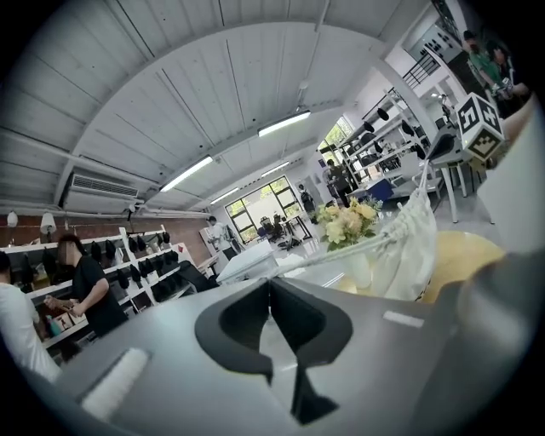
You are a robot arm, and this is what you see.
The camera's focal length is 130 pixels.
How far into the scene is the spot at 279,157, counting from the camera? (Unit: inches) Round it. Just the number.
175
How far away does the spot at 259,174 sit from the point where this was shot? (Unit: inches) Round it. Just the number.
188
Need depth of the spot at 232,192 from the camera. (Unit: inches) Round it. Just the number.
183
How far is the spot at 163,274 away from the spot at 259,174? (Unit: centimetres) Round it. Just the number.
423
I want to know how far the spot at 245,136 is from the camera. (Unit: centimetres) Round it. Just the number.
245
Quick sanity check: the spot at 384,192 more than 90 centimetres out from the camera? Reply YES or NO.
YES.
